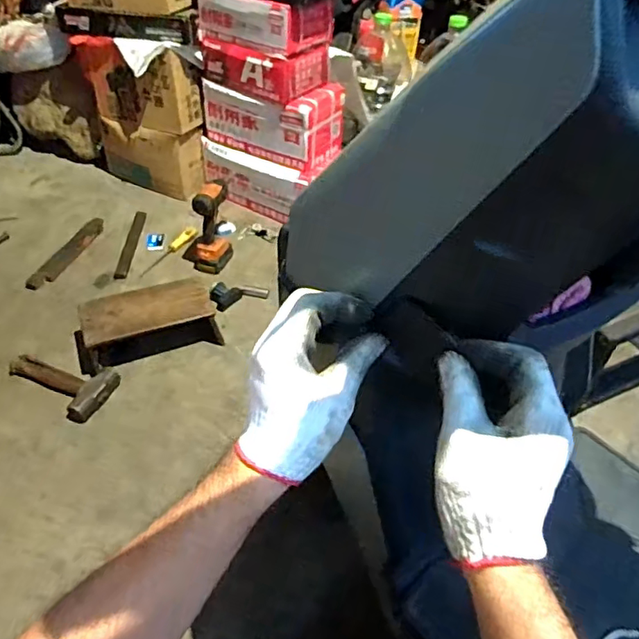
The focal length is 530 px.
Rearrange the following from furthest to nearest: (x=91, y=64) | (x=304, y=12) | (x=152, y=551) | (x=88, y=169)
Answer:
(x=88, y=169)
(x=91, y=64)
(x=304, y=12)
(x=152, y=551)

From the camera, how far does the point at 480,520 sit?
0.308m

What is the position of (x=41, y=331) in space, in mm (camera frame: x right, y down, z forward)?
(-754, 28, 1418)

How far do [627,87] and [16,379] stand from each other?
1351mm

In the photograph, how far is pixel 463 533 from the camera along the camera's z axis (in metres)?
0.313

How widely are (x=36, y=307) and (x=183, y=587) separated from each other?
131.3 cm

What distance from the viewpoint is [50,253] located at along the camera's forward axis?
1.581m

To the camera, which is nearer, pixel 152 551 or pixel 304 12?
pixel 152 551

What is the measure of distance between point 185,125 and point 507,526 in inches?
64.93

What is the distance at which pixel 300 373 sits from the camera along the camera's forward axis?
363 mm

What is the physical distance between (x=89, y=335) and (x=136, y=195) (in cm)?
87.5

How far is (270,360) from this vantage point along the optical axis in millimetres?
361

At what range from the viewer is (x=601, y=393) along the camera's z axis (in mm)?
1301

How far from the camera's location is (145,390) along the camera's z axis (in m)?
1.218

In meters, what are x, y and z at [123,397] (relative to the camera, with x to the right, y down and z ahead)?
(-0.444, 0.172, 1.201)

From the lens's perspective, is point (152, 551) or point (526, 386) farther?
point (152, 551)

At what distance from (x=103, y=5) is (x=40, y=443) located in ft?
4.021

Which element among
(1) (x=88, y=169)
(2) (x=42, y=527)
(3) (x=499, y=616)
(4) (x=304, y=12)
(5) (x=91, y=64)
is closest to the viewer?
(3) (x=499, y=616)

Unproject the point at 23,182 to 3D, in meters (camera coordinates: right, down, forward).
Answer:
(-1.085, -0.506, 1.879)

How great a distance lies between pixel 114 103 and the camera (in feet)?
5.462

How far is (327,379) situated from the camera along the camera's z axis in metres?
0.370

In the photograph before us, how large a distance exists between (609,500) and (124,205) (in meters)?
1.683

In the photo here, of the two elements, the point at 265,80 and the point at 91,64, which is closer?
the point at 265,80
